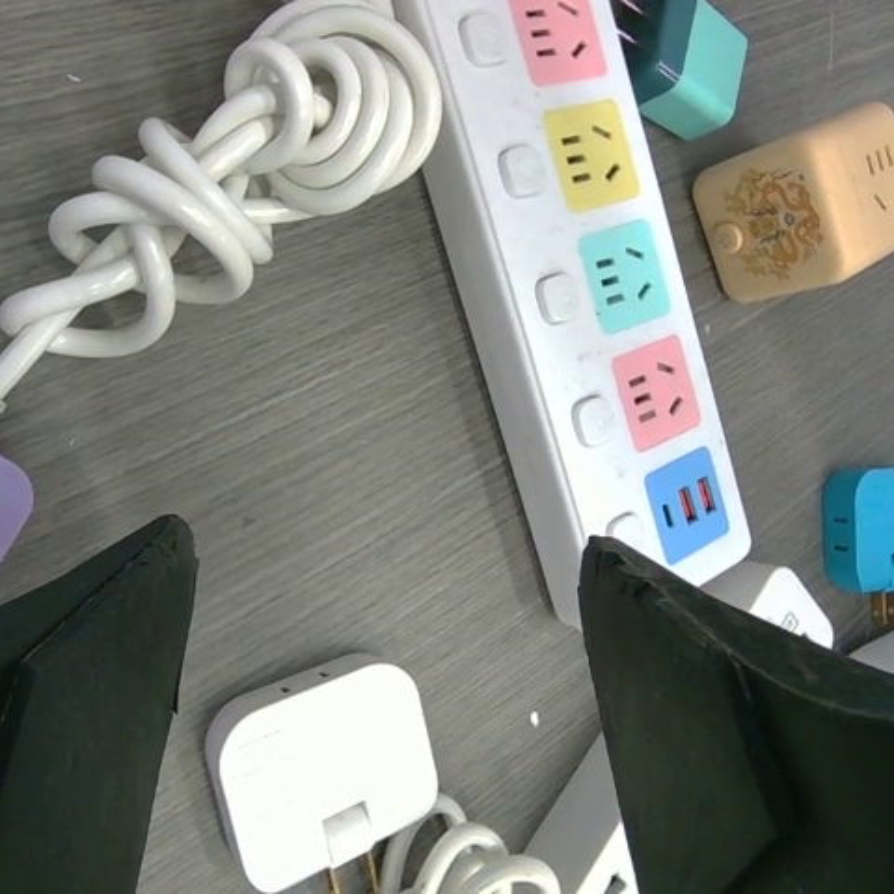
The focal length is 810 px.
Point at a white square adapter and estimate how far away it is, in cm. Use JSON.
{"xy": [317, 744], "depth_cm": 23.5}
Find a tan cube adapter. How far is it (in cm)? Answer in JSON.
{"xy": [811, 209], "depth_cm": 29.0}
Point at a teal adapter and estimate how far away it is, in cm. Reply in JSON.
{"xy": [881, 501], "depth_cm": 36.1}
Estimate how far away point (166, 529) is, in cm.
13.7
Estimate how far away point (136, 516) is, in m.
0.228
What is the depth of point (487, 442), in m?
0.284
